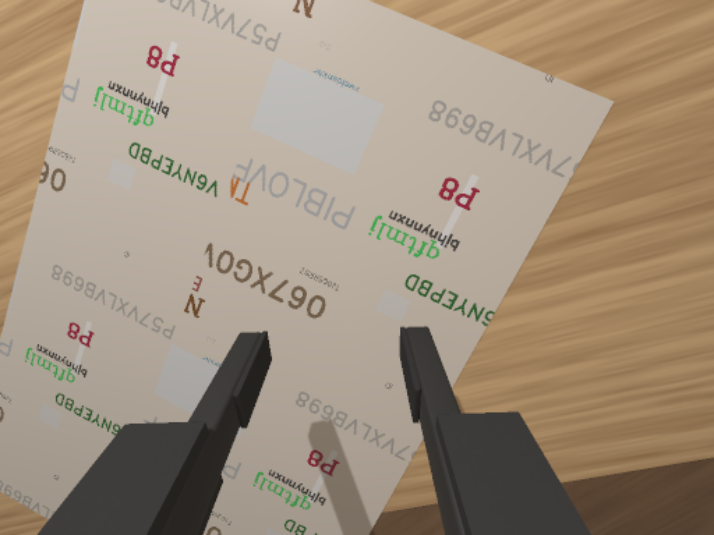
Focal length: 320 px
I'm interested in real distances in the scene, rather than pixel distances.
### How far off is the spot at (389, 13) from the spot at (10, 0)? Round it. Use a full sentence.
As the crow flies, the spot at (10, 0) to the spot at (389, 13) is 17 centimetres.

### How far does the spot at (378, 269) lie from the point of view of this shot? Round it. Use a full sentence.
The spot at (378, 269) appears at a camera distance of 13 centimetres.

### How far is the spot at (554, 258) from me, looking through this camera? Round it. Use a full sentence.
The camera sees the spot at (554, 258) at a depth of 12 centimetres.

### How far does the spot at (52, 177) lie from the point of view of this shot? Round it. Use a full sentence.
In camera coordinates, the spot at (52, 177) has a depth of 15 centimetres.

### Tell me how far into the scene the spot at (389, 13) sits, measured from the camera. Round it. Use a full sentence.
In this image, the depth of the spot at (389, 13) is roughly 12 centimetres.

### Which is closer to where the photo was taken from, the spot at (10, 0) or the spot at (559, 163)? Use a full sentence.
Of the spot at (10, 0) and the spot at (559, 163), nearest the camera position is the spot at (559, 163).

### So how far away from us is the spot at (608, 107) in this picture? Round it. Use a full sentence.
The spot at (608, 107) lies at roughly 11 centimetres from the camera.

